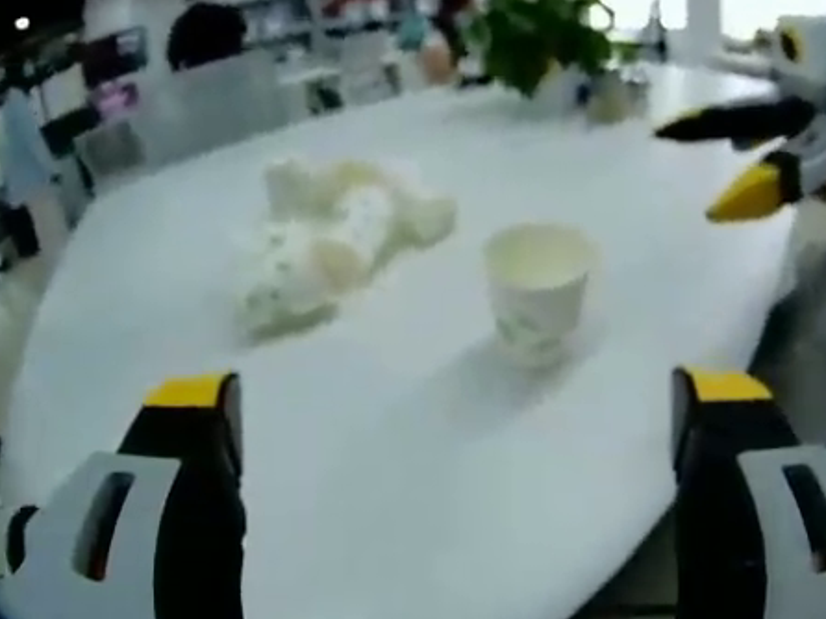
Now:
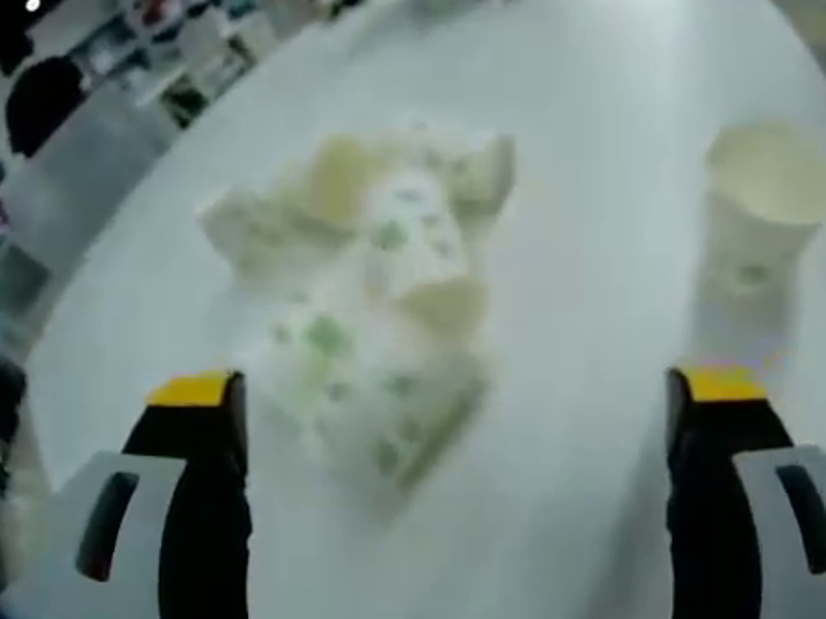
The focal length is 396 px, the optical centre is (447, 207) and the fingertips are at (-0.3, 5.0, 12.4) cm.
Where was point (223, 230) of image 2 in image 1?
[275, 180]
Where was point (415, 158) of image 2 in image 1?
[388, 185]
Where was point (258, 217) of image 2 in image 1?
[298, 184]
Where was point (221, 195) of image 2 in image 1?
[286, 160]
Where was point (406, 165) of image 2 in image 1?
[378, 185]
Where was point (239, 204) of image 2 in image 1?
[290, 169]
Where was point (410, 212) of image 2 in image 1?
[359, 209]
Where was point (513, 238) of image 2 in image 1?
[422, 268]
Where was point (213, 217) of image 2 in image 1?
[274, 171]
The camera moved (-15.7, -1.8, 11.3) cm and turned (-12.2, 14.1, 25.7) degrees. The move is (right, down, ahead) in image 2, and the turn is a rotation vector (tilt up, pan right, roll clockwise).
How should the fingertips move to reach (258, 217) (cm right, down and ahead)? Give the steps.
In image 1: (298, 184)
Lens distortion: small
With the camera's turn undone = (298, 184) rotated by (12.2, -14.1, -25.7) degrees = (157, 193)
Disparity in x = 157 - 258 = -101 px
Pixels from centre = 157 - 447 = -290 px
Depth = (focal length * move right - pixels from centre * move ahead) / disparity = (396 * (-15.7) - (-290) * 11.3) / (-101) = (-6217.2 - (-3277)) / (-101) = -2940.2 / (-101) = 29.1 cm
Right of the camera ~ -15.1 cm
Down from the camera ~ 0.8 cm
From the fingertips = (right, down, depth) - fingertips = (-15.1, 0.8, 29.1) - (-0.3, 5.0, 12.4) = (-14.8, -4.2, 16.7) cm
Between the fingers? no
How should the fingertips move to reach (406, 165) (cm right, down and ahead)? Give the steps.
In image 1: (378, 185)
Lens distortion: small
With the camera's turn undone = (378, 185) rotated by (12.2, -14.1, -25.7) degrees = (247, 155)
Disparity in x = 247 - 406 = -159 px
Pixels from centre = 247 - 447 = -200 px
Depth = (focal length * move right - pixels from centre * move ahead) / disparity = (396 * (-15.7) - (-200) * 11.3) / (-159) = (-6217.2 - (-2260)) / (-159) = -3957.2 / (-159) = 24.9 cm
Right of the camera = (x - centre x) * depth / focal length = (406 - 447) * 24.9 / 396 = -2.6 cm
Down from the camera = (y - centre y) * depth / focal length = (165 - 207) * 24.9 / 396 = -2.6 cm
From the fingertips = (right, down, depth) - fingertips = (-2.6, -2.6, 24.9) - (-0.3, 5.0, 12.4) = (-2.3, -7.6, 12.5) cm
Between the fingers? no
